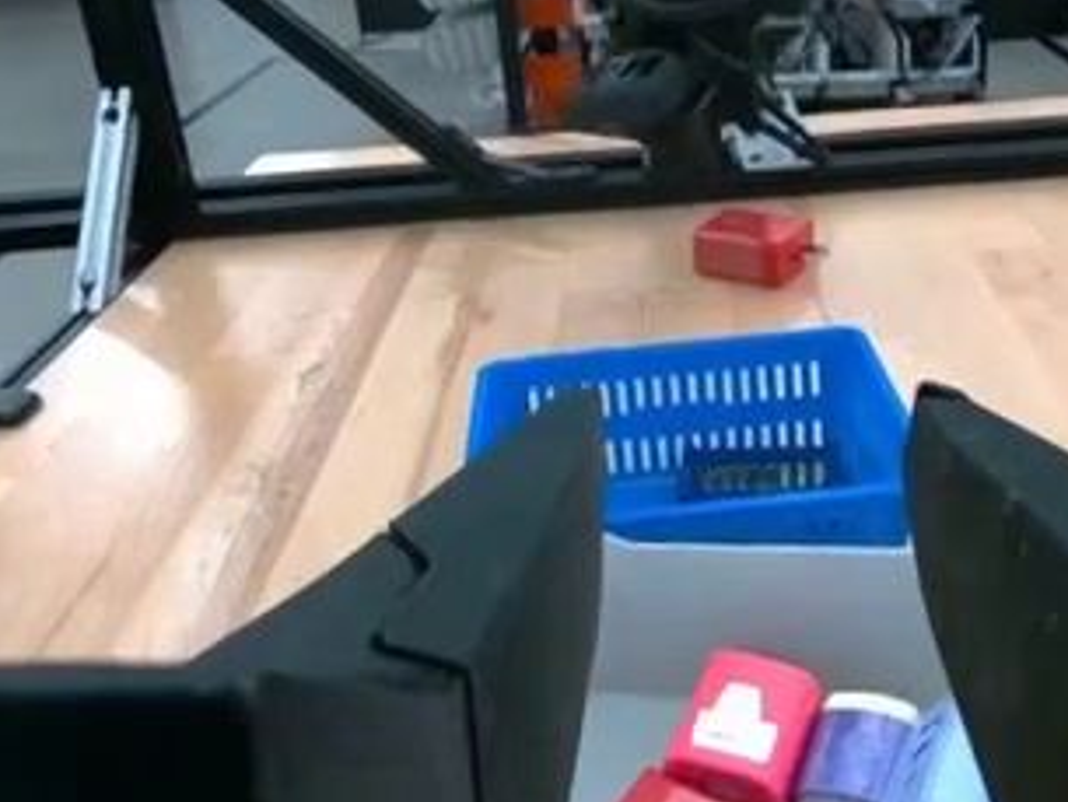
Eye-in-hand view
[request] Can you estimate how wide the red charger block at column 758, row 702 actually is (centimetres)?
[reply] About 3.1 centimetres across.
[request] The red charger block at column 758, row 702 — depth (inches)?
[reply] Looks like 11.7 inches.
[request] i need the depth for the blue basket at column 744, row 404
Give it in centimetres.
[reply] It's roughly 44.2 centimetres from the lens.
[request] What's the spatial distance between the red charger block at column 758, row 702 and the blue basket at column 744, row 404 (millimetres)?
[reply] It comes to 156 millimetres.
